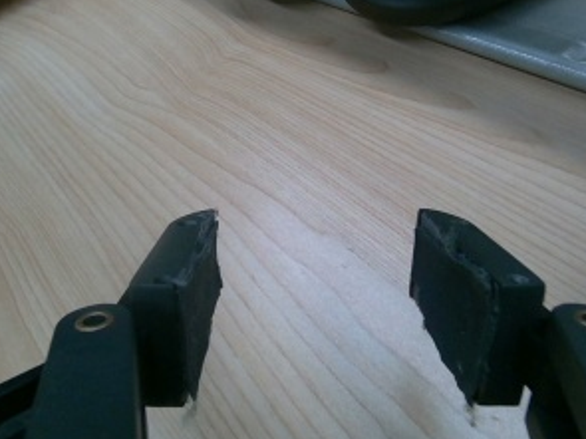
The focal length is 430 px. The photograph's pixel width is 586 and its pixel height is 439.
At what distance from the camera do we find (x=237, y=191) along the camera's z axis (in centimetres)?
20.2

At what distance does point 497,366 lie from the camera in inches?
2.93

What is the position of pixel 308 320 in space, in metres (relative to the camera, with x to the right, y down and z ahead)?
(0.006, 0.038, 0.161)

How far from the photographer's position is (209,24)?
29.0cm

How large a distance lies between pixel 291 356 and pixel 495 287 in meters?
0.098

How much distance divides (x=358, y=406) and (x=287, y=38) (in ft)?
0.695

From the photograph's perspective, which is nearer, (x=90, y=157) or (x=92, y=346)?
(x=92, y=346)

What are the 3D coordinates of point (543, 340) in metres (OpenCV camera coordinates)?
(0.040, 0.019, 0.070)

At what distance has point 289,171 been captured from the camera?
20.3cm

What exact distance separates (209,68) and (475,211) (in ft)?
0.579

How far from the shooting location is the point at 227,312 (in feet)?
0.554

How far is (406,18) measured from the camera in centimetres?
21.4

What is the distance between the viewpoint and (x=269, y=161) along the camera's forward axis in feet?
0.686

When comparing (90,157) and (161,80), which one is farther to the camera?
(161,80)

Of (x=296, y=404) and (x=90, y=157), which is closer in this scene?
(x=296, y=404)

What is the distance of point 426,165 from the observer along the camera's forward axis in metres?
0.189

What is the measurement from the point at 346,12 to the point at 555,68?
0.124m

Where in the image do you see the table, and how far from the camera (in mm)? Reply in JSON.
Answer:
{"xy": [60, 161], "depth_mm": 241}
